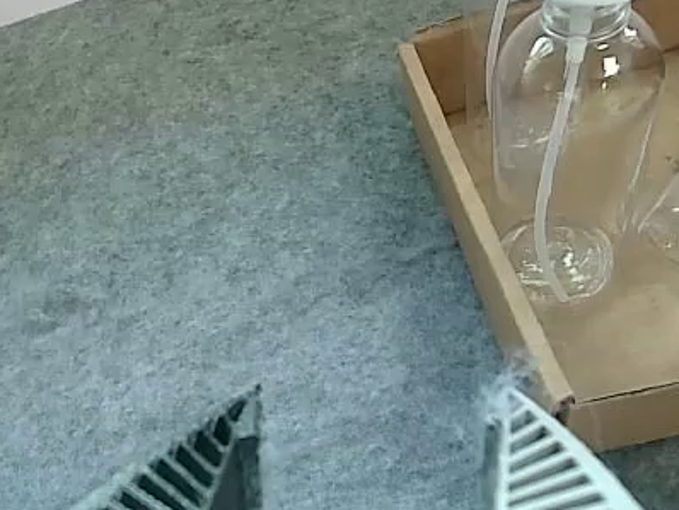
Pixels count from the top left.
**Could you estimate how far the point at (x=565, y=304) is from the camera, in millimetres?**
Somewhere near 256 millimetres.

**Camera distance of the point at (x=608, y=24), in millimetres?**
Depth: 191 millimetres.

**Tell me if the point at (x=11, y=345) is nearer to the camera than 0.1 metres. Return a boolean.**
False

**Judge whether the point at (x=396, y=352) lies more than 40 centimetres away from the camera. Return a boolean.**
False

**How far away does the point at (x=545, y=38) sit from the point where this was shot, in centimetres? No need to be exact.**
21 centimetres, roughly.

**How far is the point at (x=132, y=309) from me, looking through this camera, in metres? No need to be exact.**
I'd estimate 0.28 metres.

